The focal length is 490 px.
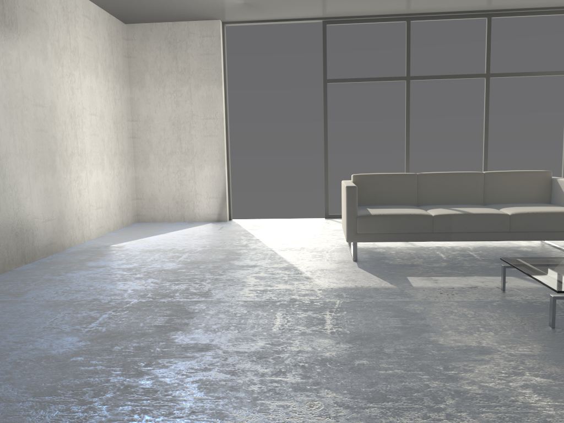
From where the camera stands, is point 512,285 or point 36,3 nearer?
point 512,285

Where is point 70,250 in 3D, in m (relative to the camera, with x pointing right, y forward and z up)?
(-1.98, 4.56, -0.36)

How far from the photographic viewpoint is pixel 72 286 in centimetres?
326

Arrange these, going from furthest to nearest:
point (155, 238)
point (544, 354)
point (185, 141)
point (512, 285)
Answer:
1. point (185, 141)
2. point (155, 238)
3. point (512, 285)
4. point (544, 354)

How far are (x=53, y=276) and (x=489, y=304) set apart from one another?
2.94 meters

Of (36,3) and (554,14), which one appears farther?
(554,14)

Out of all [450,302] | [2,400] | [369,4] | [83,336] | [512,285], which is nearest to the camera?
[2,400]

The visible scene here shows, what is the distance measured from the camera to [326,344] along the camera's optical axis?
2.18 m

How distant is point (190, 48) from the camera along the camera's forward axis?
6.06 m

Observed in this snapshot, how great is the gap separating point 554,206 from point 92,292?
3537 mm

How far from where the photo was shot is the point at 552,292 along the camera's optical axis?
2.89m

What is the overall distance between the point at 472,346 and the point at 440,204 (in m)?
2.34

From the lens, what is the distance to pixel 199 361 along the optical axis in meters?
2.04

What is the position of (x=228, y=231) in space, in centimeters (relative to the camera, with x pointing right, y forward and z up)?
(-60, 550, -22)

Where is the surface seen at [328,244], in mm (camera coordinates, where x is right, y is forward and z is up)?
(432, 4539, -310)

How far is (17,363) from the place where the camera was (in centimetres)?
205

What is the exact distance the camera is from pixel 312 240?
479cm

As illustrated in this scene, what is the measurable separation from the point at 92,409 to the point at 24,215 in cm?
279

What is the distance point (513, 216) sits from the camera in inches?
145

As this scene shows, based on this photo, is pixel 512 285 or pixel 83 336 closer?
pixel 83 336

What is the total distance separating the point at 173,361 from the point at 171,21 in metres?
5.05

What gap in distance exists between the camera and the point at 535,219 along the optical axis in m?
3.65

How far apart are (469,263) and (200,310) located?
6.89 ft
